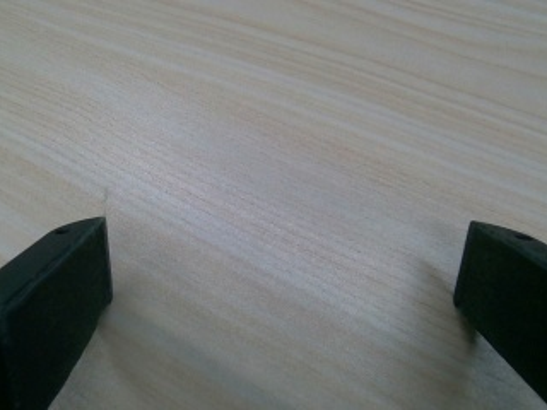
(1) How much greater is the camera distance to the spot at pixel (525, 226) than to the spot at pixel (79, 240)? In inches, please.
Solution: Estimated 2 in.
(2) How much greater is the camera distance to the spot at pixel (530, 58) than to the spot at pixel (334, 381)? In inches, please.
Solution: Estimated 2 in.
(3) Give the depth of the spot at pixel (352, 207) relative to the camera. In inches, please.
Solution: Estimated at 4 in.
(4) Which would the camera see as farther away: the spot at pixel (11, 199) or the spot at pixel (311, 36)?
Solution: Looks like the spot at pixel (311, 36).
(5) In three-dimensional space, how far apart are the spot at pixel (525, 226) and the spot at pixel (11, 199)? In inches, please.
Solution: About 6 in apart.
